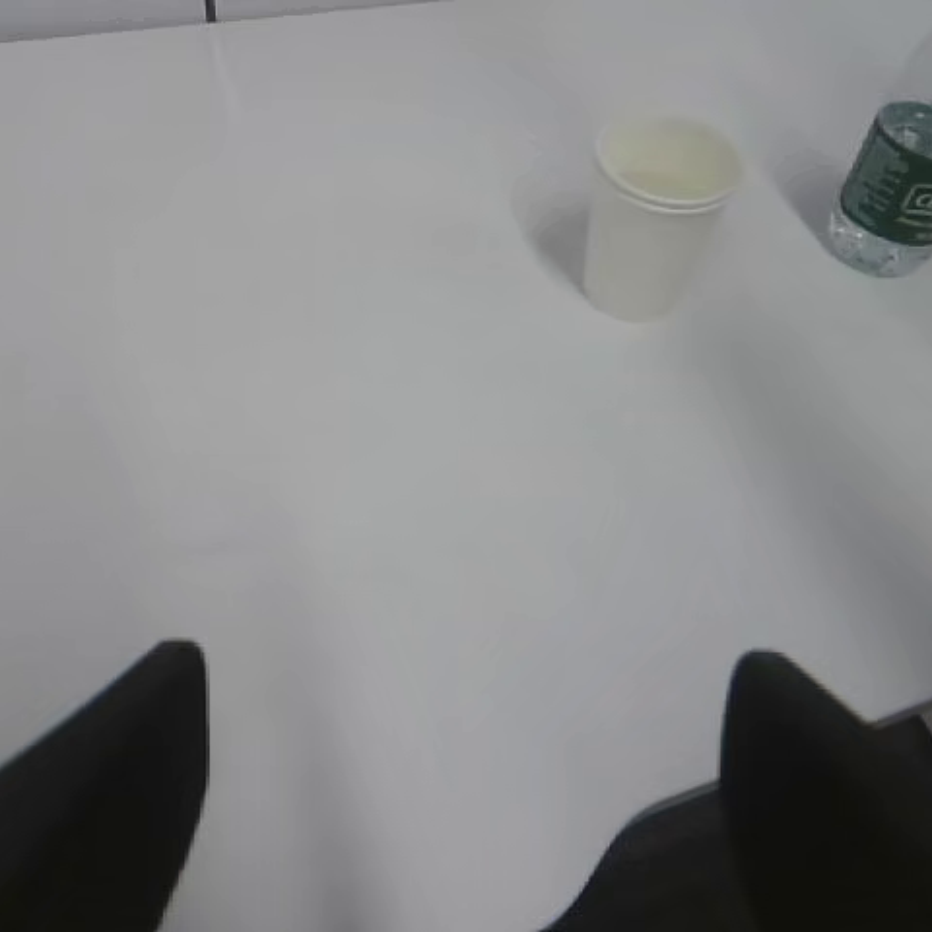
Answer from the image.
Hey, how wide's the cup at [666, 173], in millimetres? Approx. 57mm
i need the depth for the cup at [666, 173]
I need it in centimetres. Approx. 45.3cm
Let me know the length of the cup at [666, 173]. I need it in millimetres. Approx. 95mm
